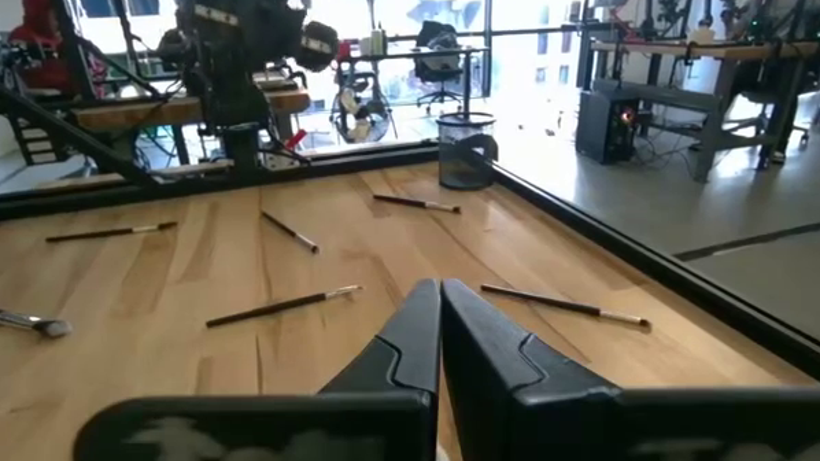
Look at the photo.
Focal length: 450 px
<question>Pulling the silver ferrule at (x=17, y=320) to centre it in the picture: is the leading edge its right or left side?</question>
<answer>right</answer>
<question>If this photo were cropped to just its left half, would most of the fluffy-headed silver-ferruled makeup brush at (x=54, y=329) survive the crop?</question>
<answer>yes</answer>
<question>Hit the fluffy-headed silver-ferruled makeup brush at (x=54, y=329) from its right side, as seen in the image: would it move toward the picture's middle?</question>
<answer>no</answer>
<question>Is the strip of image to the left of the silver ferrule at (x=17, y=320) narrower than the strip to its right?</question>
<answer>yes</answer>
